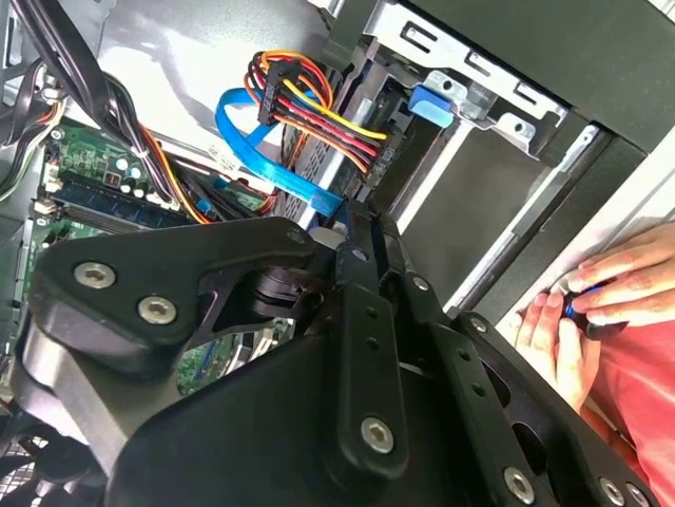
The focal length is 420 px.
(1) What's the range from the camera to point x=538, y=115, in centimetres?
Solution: 15.3 cm
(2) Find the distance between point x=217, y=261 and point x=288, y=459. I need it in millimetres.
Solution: 45 mm
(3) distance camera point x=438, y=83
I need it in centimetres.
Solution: 15.1 cm
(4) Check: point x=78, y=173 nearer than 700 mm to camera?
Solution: Yes
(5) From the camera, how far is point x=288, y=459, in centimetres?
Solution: 6.3 cm
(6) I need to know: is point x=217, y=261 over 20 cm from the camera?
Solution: No
